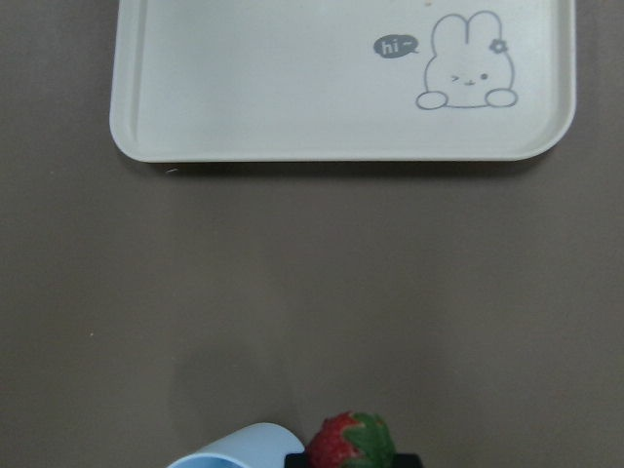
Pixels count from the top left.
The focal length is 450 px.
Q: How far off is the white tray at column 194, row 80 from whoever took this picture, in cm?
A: 32.9 centimetres
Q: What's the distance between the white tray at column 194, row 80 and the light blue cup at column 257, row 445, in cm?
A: 24.8 centimetres
